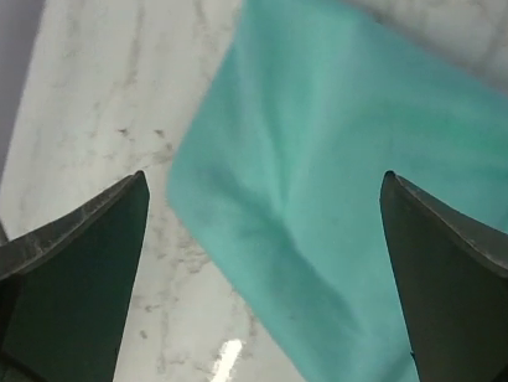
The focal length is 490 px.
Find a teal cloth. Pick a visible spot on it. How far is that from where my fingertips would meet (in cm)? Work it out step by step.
Where the fingertips would meet: pixel (262, 188), depth ~ 14.9 cm
Teal cloth: pixel (322, 101), depth ~ 27.8 cm
Ahead = object depth - fingertip depth = 27.8 - 14.9 = 12.9 cm
Right of the fingertips ~ 3.3 cm
Down from the fingertips ~ -3.2 cm
Total distance = sqrt(ahead**2 + right**2 + down**2) = sqrt(12.9**2 + 3.3**2 + (-3.2)**2) = 13.7 cm
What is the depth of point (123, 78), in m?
0.495
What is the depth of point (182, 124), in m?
0.418
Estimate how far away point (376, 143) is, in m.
0.256
